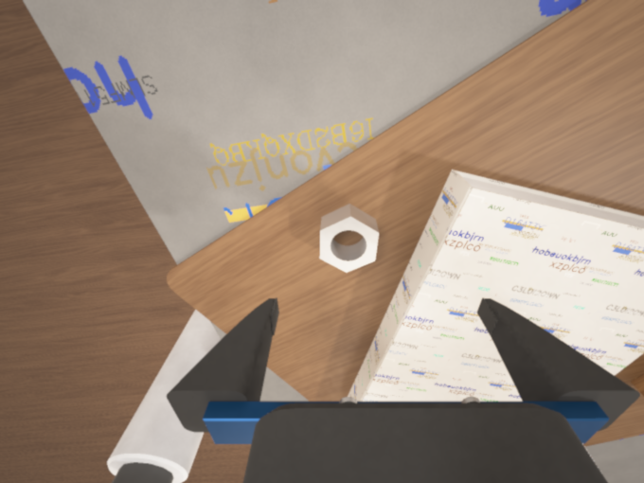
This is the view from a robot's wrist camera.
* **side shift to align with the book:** 85 millimetres right
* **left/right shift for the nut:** 9 millimetres left
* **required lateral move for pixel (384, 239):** right
